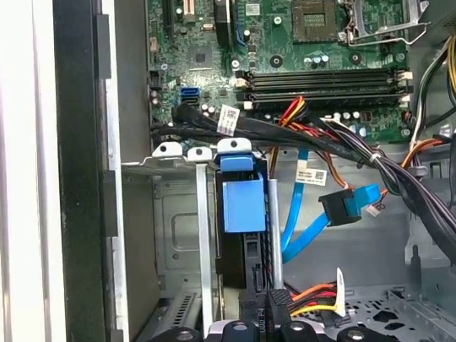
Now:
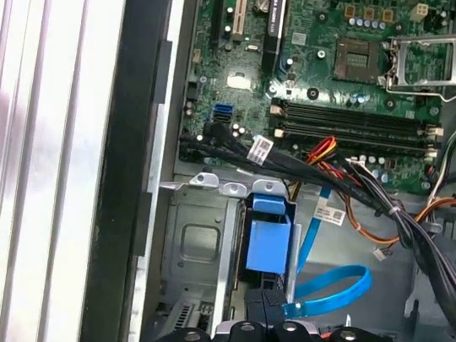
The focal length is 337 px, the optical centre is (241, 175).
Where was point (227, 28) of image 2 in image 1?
[178, 10]
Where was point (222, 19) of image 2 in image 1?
[172, 4]
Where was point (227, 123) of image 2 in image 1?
[196, 106]
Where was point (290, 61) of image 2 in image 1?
[247, 32]
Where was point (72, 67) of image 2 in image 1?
[32, 80]
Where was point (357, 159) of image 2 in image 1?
[331, 117]
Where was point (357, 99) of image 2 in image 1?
[321, 58]
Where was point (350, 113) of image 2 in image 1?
[317, 74]
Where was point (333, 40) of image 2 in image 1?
[287, 4]
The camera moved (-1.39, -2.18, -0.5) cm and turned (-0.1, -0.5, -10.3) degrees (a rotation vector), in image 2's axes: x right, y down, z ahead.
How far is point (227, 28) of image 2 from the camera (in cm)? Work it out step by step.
In image 1: (178, 10)
Lens distortion: small
Corrected for the turn = (178, 10) rotated by (0.1, 0.5, 10.3) degrees = (212, 1)
Shift in y = 1 - 28 = -27 px
Pixels from centre = 1 - 175 = -174 px
Depth = (focal length × move down - pixels from centre × move ahead) / shift = (337 × (-2.18) - (-174) × (-0.5)) / (-27) = (-734.66 - 87) / (-27) = -821.66 / (-27) = 30.4 cm
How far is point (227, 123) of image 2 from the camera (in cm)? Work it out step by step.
In image 1: (196, 106)
Lens distortion: small
Corrected for the turn = (196, 106) rotated by (0.1, 0.5, 10.3) degrees = (212, 99)
Shift in y = 99 - 123 = -24 px
Pixels from centre = 99 - 175 = -76 px
Depth = (focal length × move down - pixels from centre × move ahead) / shift = (337 × (-2.18) - (-76) × (-0.5)) / (-24) = (-734.66 - 38) / (-24) = -772.66 / (-24) = 32.2 cm
